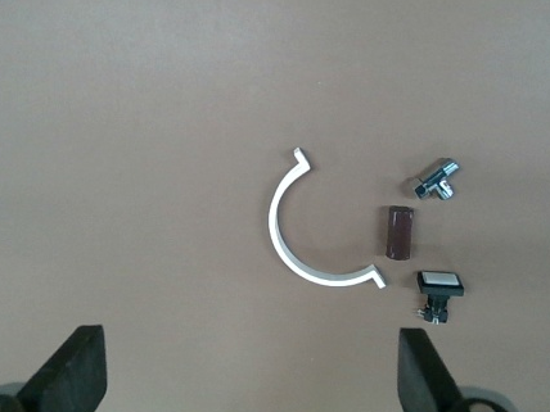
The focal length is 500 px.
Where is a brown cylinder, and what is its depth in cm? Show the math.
Pixel: (400, 214)
Opposite edges: (398, 260), (401, 207)
Span in the image = √((401 - 398)² + (260 - 207)²) = 53 px
Real span ≈ 6.4 cm
Depth = focal length · real span / span in the image = 500 · 6.4 / 53 = 60.4 cm
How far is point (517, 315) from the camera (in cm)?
62.2
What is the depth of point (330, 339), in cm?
65.0
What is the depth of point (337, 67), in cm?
59.3
